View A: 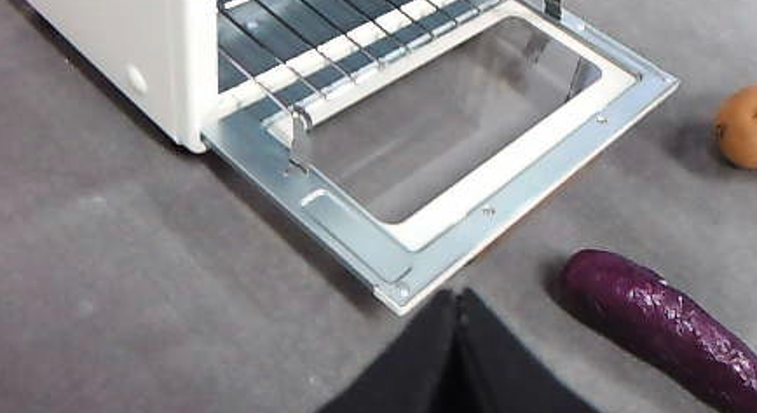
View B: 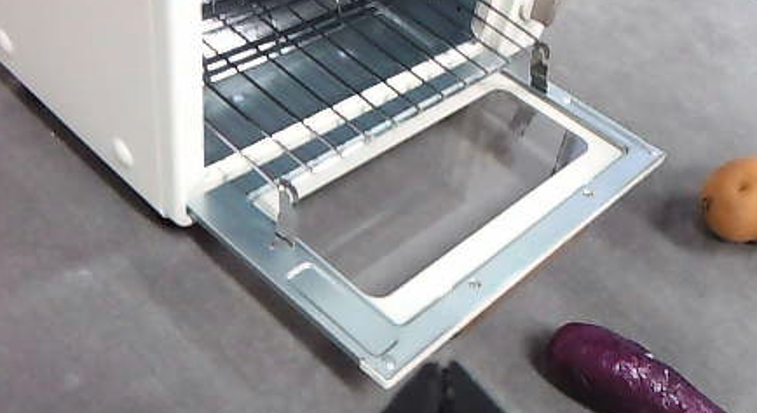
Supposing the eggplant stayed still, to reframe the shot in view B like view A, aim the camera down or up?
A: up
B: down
B
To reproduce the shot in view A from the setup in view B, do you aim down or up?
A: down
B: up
A
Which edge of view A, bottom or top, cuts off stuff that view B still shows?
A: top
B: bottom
A
